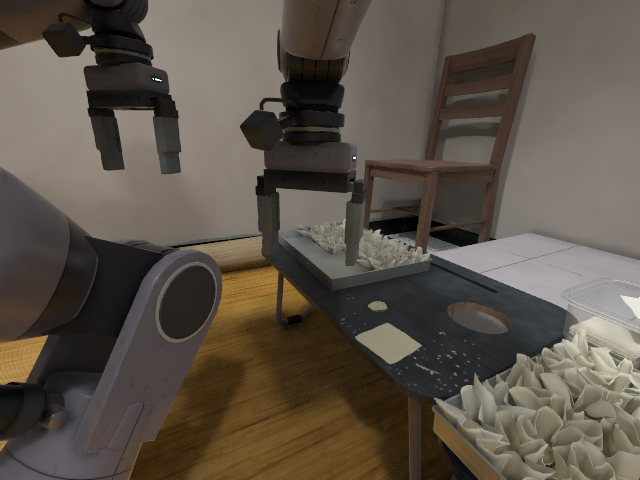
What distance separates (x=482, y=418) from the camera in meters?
0.28

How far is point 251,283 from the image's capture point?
115.4 cm

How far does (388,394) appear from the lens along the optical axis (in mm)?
659

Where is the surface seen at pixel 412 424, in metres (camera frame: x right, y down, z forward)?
(0.124, 0.248, 0.401)

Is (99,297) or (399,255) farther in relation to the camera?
(399,255)

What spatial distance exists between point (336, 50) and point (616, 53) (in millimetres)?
1355

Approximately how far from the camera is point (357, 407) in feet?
2.05

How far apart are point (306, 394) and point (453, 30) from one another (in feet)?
5.93

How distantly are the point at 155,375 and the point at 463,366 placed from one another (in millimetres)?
354

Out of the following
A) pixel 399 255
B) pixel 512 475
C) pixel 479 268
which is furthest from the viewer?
pixel 479 268

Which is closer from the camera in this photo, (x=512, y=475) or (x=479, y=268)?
(x=512, y=475)

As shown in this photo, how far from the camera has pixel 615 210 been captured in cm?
106.9

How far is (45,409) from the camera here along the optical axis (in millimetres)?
238

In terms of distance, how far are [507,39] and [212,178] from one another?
1422 millimetres

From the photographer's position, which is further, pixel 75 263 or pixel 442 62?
pixel 442 62

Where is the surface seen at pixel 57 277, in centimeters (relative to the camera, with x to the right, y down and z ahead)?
(-17.9, 2.6, 20.3)

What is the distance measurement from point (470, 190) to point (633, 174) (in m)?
0.61

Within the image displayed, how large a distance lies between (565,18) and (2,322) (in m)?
1.71

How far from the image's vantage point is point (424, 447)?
0.55 meters

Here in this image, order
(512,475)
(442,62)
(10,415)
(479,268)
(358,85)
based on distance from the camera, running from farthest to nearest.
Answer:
(442,62) → (358,85) → (479,268) → (512,475) → (10,415)

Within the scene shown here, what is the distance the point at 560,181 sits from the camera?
1.20 m

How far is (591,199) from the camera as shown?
1125 millimetres

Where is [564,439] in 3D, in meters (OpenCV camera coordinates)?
(0.211, 0.172, 0.258)
